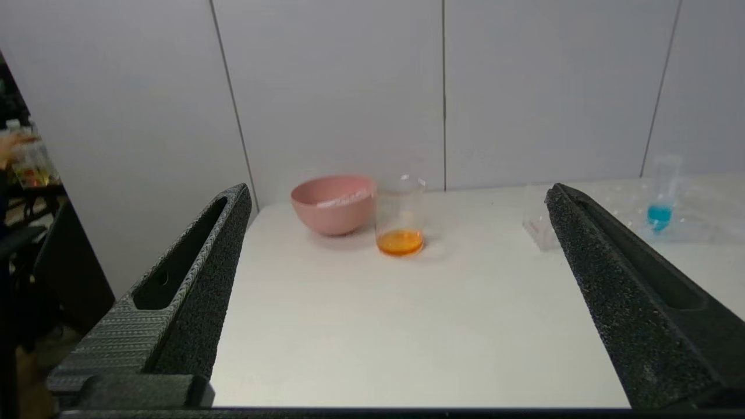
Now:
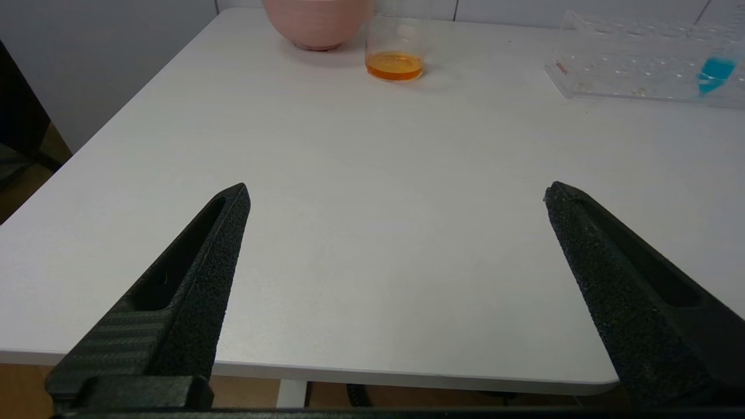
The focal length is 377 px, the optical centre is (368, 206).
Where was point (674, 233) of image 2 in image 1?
hidden
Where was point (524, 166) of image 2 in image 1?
[512, 323]
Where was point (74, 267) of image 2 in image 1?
out of view
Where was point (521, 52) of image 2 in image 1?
[501, 214]
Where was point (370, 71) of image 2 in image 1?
[381, 249]
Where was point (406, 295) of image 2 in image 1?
out of view
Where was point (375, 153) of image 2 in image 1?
[391, 326]
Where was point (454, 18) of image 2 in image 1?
[445, 189]
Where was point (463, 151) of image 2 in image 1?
[461, 315]
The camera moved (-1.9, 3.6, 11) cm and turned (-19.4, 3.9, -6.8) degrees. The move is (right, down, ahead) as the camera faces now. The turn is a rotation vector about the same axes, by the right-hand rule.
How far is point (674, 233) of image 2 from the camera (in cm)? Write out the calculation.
Same point in image 1: hidden, so can't triangulate
Depth ≈ 29.5 cm
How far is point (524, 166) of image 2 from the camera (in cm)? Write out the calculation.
Same point in image 1: (512, 323)
Lens distortion: small
With the camera's turn undone = (512, 323) rotated by (19.4, -3.9, 6.8) degrees = (470, 204)
Parallax in x = 470 - 524 = -54 px
Pixels from centre = 470 - 368 = 102 px
Depth = (focal length × move right - pixels from centre × move ahead) / parallax = (377 × (-1.9) - 102 × 11) / (-54) = (-716.3 - 1122) / (-54) = -1838.3 / (-54) = 34.0 cm
